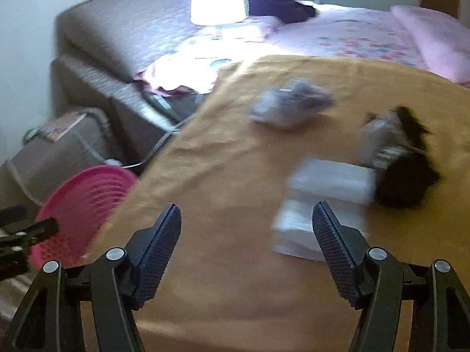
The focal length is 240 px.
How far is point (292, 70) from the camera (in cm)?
36.5
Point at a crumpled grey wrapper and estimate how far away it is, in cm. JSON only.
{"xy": [288, 104], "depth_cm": 23.2}
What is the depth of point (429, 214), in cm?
15.1
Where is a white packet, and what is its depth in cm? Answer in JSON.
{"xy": [331, 182], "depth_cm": 17.1}
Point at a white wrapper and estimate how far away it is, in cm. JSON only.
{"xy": [300, 230], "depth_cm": 14.2}
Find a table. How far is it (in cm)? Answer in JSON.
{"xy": [218, 164], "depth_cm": 22.3}
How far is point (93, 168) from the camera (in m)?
0.331
